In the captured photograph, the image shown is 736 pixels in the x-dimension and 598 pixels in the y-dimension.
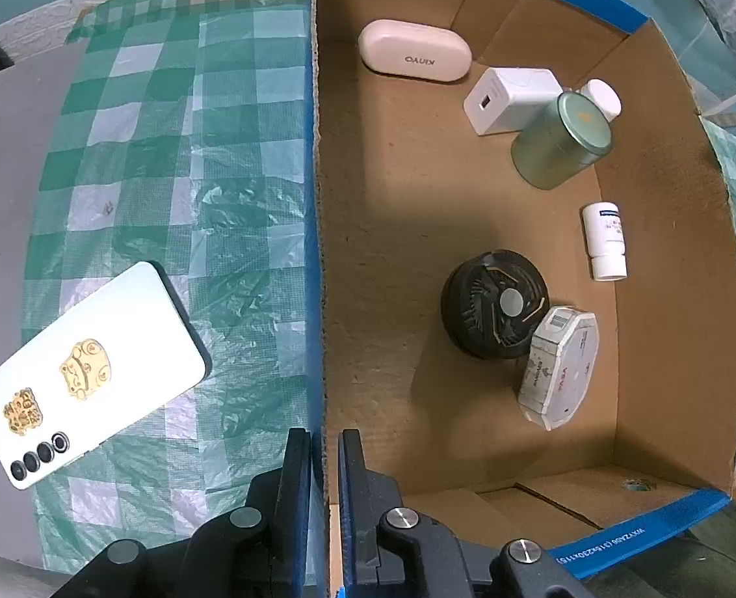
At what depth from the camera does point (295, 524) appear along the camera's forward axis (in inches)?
2.92

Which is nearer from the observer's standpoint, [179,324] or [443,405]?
[179,324]

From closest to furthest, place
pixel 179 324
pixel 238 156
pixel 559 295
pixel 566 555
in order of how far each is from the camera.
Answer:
pixel 566 555
pixel 179 324
pixel 238 156
pixel 559 295

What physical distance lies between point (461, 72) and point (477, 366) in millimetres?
189

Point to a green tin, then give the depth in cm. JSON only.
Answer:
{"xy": [561, 140], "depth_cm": 19.9}

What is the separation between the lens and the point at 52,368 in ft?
0.562

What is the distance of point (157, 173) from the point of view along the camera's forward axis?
8.04 inches

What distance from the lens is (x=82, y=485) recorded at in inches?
6.62

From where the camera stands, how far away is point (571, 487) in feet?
0.649

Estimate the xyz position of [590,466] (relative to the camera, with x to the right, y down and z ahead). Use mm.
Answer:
(161, 112, 231)

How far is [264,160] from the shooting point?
21.7 cm

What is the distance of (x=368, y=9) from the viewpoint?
0.676 ft

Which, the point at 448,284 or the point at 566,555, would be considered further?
the point at 448,284

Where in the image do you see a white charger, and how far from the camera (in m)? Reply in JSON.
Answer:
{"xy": [508, 99], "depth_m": 0.203}

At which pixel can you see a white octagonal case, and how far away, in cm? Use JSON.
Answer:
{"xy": [561, 367], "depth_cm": 18.7}

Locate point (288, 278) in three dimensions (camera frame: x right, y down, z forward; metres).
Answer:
(-0.042, -0.011, 0.210)

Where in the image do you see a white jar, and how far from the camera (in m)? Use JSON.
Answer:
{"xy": [601, 95], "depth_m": 0.207}

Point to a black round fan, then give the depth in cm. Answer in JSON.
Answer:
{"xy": [492, 304], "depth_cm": 20.0}

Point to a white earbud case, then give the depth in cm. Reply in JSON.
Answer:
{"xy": [415, 53], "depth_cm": 21.7}

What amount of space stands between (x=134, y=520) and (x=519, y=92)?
33.4 cm

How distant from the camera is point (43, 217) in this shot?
0.608 feet

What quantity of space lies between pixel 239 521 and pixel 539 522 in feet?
0.501

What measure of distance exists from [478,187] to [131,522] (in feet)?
0.957
